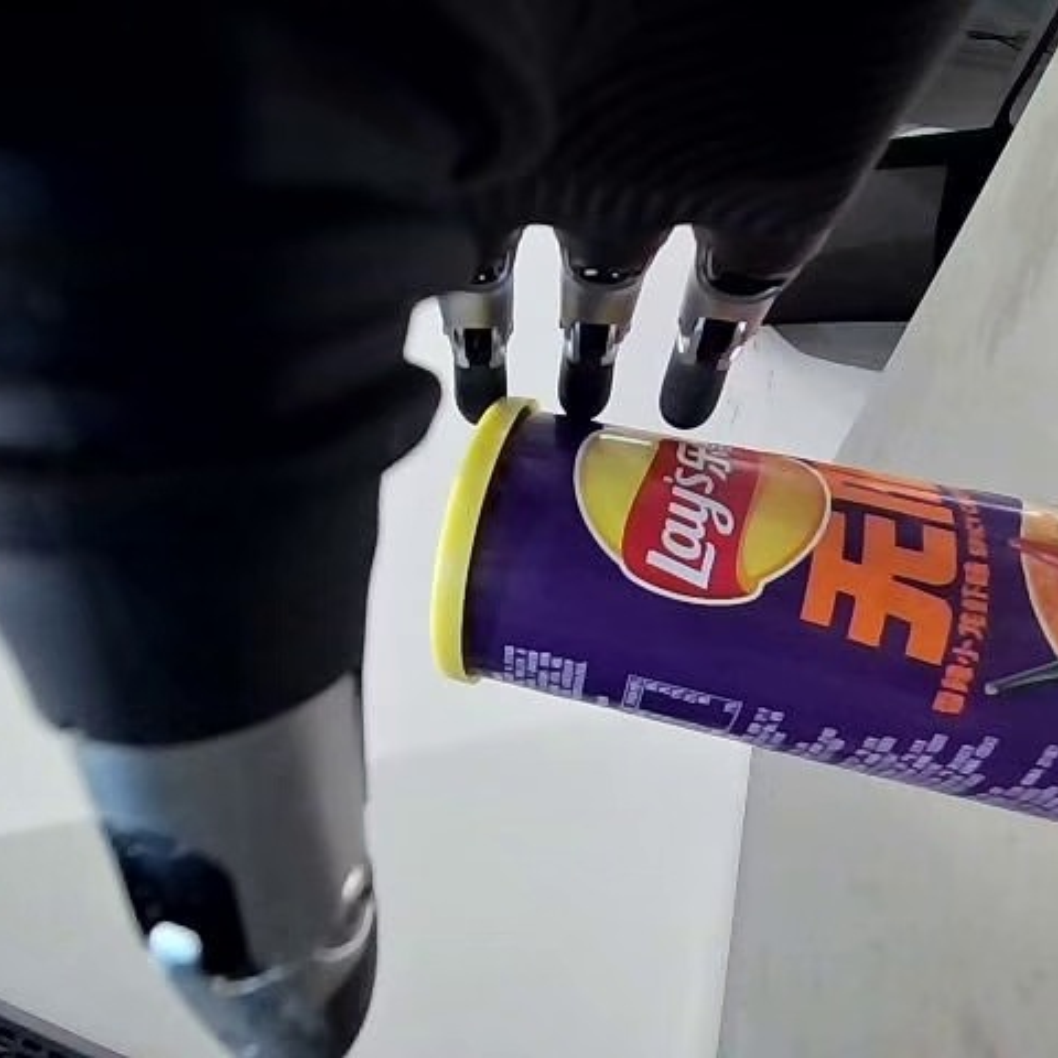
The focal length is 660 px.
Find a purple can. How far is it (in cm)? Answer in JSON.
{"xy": [988, 649], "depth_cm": 12.7}
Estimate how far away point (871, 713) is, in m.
0.130
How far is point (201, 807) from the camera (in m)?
0.064
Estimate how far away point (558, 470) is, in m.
0.142
